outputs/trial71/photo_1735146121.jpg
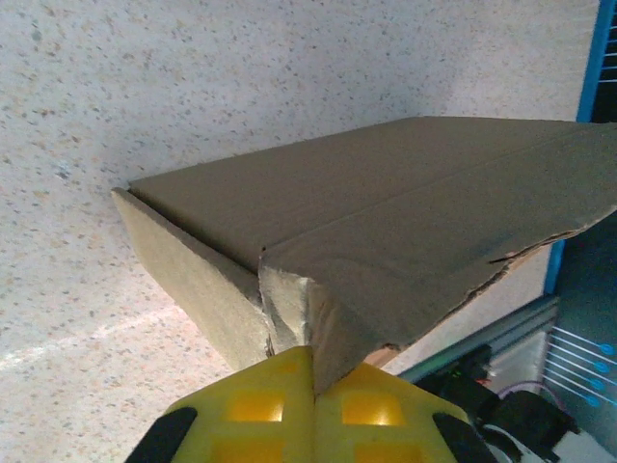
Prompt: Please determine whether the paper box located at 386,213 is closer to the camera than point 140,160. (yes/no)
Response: yes

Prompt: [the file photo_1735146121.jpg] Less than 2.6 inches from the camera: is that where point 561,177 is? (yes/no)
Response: no

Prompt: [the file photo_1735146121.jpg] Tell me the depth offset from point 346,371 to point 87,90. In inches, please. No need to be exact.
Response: 6

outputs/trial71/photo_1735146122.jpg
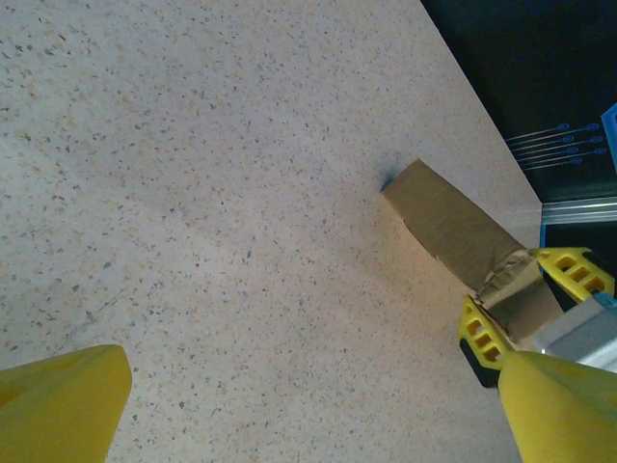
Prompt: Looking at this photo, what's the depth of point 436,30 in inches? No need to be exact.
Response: 20

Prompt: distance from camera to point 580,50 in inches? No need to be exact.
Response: 20

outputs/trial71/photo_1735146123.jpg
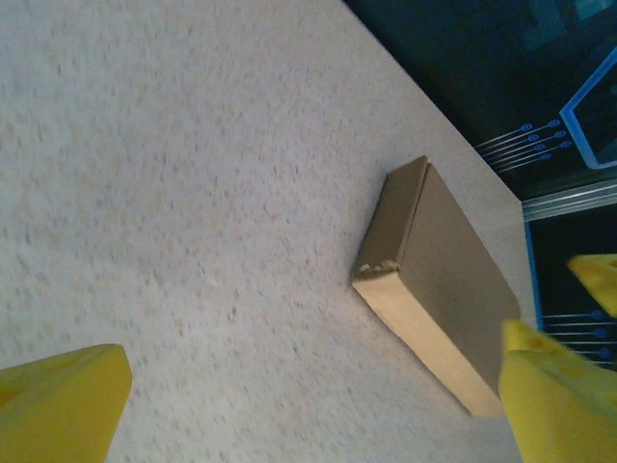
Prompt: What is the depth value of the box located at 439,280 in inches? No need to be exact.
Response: 15

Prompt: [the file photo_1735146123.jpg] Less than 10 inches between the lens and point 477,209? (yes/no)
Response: no

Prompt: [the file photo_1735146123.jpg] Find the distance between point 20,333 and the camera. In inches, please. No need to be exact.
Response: 7

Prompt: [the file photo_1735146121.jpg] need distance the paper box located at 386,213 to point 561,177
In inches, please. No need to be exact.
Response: 3

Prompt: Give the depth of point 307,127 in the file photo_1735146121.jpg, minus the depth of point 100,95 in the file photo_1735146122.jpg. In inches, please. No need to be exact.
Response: 4

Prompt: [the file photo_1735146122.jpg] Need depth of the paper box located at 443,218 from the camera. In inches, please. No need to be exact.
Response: 13

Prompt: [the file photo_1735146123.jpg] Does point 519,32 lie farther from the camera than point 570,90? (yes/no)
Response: no

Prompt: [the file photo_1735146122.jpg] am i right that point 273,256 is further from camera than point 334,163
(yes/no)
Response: no

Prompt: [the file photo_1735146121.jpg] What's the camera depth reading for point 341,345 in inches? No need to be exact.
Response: 3

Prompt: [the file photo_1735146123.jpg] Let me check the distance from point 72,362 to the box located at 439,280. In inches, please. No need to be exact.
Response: 14

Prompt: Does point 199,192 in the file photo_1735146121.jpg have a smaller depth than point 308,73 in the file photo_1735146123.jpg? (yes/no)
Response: yes

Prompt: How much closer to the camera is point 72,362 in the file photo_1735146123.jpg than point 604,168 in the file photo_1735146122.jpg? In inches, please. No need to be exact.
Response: 25

